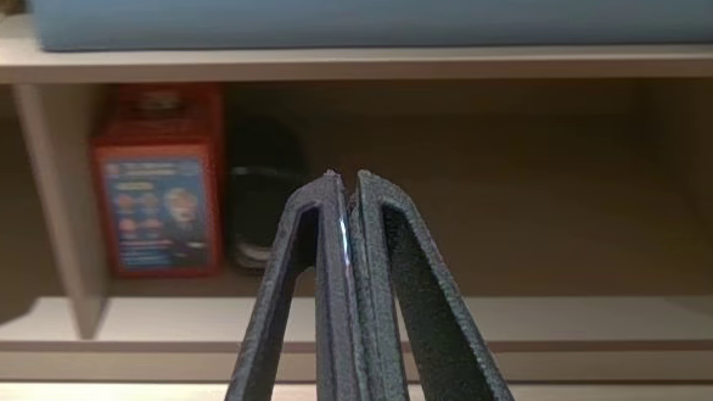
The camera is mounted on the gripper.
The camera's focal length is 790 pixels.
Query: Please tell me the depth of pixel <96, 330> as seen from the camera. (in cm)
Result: roughly 89.5 centimetres
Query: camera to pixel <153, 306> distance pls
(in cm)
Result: roughly 93.0 centimetres
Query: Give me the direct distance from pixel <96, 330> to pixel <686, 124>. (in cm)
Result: roughly 82.9 centimetres
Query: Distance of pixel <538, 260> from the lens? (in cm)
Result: roughly 102.2 centimetres
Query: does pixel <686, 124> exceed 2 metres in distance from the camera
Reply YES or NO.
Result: NO
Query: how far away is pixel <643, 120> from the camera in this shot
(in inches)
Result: roughly 49.9 inches
